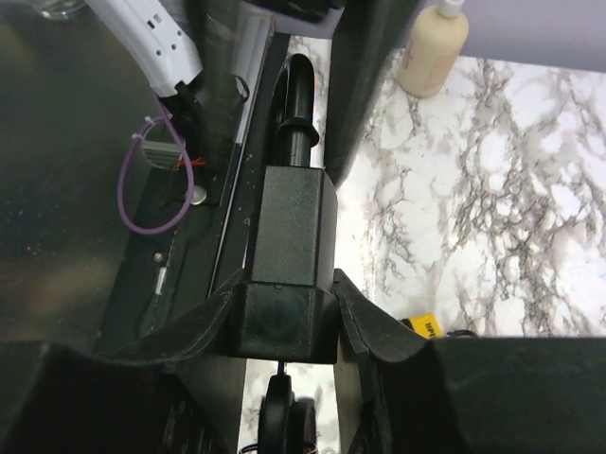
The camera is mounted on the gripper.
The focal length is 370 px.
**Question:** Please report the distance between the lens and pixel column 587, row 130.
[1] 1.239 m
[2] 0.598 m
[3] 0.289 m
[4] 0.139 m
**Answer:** 2

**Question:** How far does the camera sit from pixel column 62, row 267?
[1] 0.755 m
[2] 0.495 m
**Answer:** 2

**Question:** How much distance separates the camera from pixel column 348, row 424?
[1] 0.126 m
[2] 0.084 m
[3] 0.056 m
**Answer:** 2

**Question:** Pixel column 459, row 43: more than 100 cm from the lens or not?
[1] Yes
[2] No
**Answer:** 2

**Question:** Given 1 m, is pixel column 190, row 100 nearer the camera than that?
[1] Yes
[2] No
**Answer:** 1

